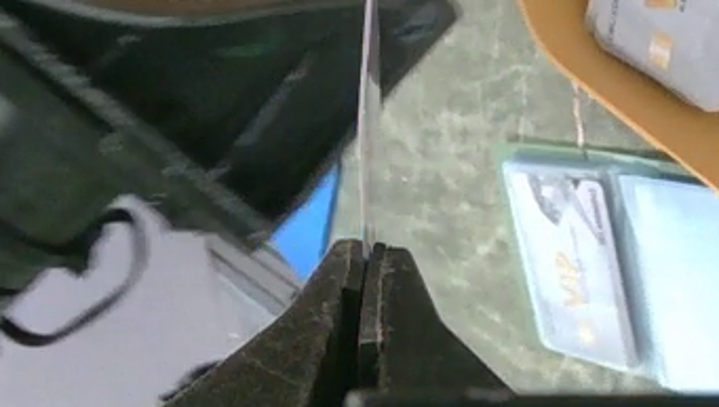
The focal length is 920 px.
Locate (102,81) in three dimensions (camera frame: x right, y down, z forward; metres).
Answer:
(-0.062, -0.030, 0.224)

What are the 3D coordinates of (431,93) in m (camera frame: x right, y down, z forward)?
(0.037, -0.057, 0.468)

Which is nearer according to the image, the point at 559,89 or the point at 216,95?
the point at 216,95

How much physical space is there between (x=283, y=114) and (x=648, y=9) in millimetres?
127

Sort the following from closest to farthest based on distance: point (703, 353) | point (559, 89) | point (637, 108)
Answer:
point (637, 108) → point (703, 353) → point (559, 89)

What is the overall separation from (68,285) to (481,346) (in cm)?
45.3

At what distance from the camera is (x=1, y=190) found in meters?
0.260

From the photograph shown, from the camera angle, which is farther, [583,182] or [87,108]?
[583,182]

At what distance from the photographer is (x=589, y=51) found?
1.024 ft

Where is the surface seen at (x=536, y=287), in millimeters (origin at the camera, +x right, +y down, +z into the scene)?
(82, 39, 422)

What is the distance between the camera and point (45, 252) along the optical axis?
275 millimetres

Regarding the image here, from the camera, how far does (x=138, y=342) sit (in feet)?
2.894

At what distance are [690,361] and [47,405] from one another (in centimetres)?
64.9

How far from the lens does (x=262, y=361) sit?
0.306ft

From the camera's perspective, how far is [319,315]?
0.106 meters

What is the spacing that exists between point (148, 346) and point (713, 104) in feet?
2.317

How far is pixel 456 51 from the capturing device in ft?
1.435

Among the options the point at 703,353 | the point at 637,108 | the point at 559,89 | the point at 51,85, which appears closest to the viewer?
the point at 51,85

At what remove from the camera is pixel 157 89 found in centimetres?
22.9

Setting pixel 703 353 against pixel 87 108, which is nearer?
pixel 87 108

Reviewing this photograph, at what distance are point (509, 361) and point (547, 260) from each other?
0.107 metres

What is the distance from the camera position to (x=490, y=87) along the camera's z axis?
0.423m
